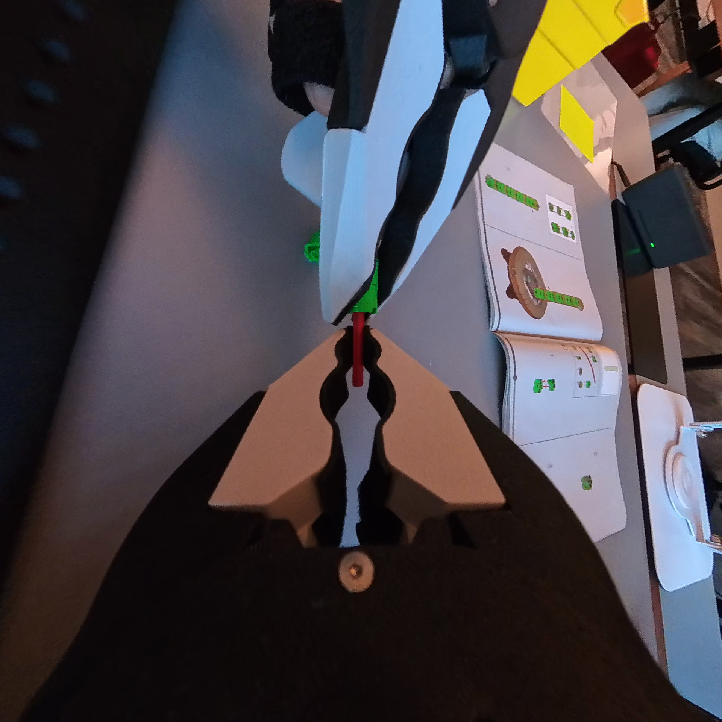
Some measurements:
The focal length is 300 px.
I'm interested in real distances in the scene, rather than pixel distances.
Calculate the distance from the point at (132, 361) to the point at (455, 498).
144 millimeters
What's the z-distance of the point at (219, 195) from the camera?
164 millimeters
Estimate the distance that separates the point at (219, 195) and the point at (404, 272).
114 millimeters
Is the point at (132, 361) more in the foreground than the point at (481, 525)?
No
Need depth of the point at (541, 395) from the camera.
259 millimeters
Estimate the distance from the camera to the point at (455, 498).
65 millimeters
